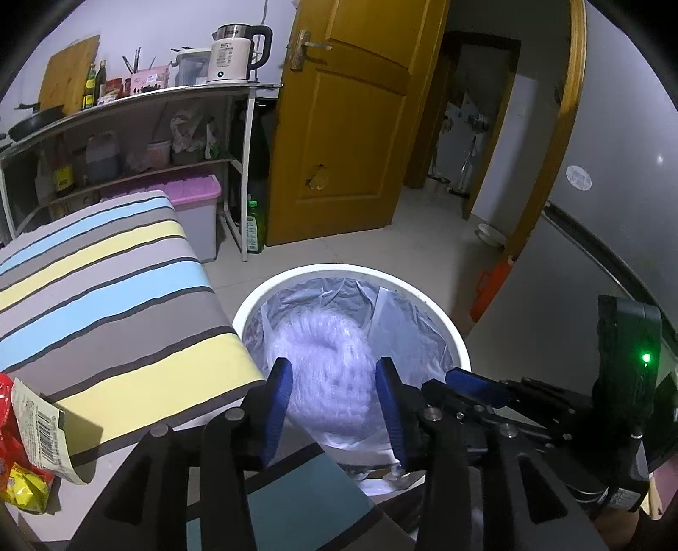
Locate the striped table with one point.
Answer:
(106, 297)

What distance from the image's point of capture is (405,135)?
116.5 centimetres

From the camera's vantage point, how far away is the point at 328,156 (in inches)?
40.31

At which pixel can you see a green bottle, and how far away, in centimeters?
(254, 229), 103.3 centimeters

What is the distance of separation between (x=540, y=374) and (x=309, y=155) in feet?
3.62

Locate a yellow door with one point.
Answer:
[352, 119]

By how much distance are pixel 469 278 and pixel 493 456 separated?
4.798 ft

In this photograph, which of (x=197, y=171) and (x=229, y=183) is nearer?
(x=197, y=171)

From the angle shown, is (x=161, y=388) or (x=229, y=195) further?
(x=229, y=195)

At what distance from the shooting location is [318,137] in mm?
938

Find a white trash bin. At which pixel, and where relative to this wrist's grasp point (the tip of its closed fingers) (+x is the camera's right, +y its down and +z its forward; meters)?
(254, 301), offset (-0.083, -0.028, 0.125)

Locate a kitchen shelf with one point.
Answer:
[129,101]

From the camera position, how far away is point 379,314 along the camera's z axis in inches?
13.44

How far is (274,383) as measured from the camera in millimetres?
97

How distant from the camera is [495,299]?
547 mm

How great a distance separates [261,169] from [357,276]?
0.93m

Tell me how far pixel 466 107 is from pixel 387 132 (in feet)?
7.51

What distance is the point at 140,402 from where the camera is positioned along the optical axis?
0.11 metres

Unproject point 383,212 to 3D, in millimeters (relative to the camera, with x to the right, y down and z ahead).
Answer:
(279, -491, 1463)

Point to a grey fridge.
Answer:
[615, 191]

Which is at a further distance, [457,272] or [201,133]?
[457,272]

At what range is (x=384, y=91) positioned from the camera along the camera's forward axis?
36.18 inches

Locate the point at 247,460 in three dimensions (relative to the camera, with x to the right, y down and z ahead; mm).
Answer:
(-26, 49, 63)
